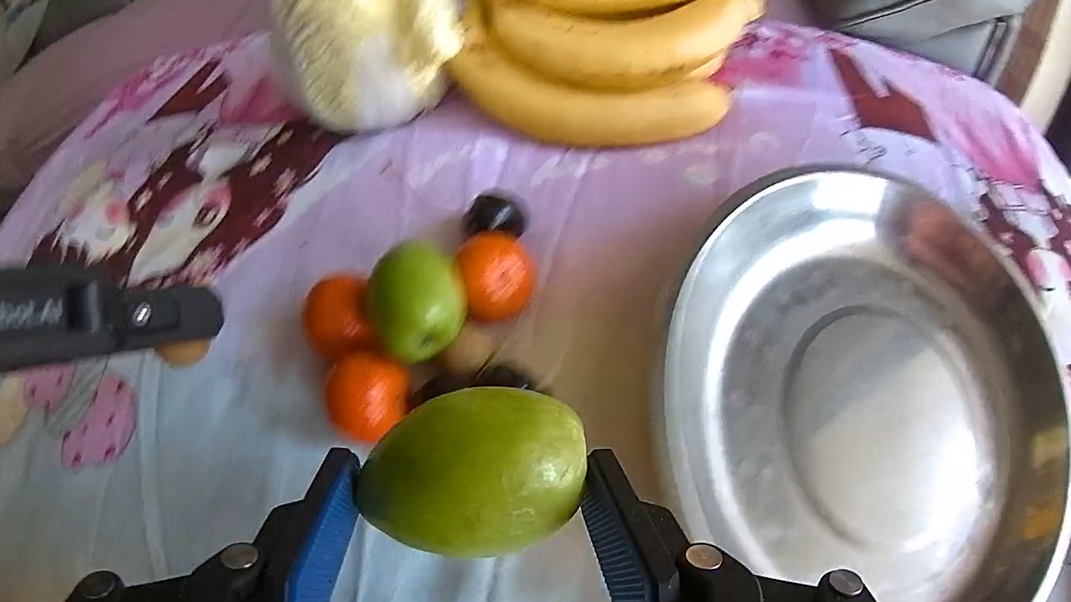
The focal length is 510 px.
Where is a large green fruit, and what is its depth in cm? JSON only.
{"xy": [473, 470], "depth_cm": 10.0}
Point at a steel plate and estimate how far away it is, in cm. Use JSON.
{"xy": [718, 272], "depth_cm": 18.9}
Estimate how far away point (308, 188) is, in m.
0.291
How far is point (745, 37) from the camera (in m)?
0.313
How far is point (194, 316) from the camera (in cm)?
15.2
